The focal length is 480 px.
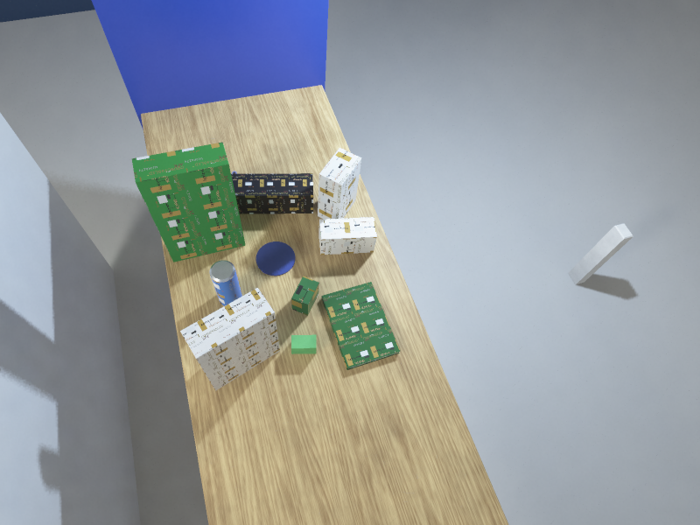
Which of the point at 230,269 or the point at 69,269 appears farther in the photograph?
the point at 69,269

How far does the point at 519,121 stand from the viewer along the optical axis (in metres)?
2.685

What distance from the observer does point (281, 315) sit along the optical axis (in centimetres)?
112.4

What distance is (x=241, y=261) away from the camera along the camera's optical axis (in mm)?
1187

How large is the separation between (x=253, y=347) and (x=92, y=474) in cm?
72.2

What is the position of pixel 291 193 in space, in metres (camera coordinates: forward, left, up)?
(1.205, 0.145, 0.171)

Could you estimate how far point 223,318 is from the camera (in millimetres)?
885

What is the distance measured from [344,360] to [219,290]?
1.033 ft

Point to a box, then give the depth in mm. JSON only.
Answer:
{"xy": [339, 185], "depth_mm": 1118}

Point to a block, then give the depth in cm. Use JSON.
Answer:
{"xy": [304, 344], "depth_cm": 105.4}

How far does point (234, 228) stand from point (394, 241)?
119.0cm

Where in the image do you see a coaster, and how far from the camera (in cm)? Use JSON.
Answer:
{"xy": [276, 258], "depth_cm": 119.3}

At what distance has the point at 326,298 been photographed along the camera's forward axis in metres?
1.139

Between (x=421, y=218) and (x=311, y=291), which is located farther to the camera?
(x=421, y=218)

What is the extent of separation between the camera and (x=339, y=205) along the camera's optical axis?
118.0 cm

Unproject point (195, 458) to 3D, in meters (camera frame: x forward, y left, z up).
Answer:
(1.704, 0.544, -0.689)

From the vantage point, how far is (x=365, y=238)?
1.166 m

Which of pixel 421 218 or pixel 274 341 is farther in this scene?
pixel 421 218

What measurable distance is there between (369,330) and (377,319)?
0.033 metres

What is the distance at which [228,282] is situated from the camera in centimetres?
102.1
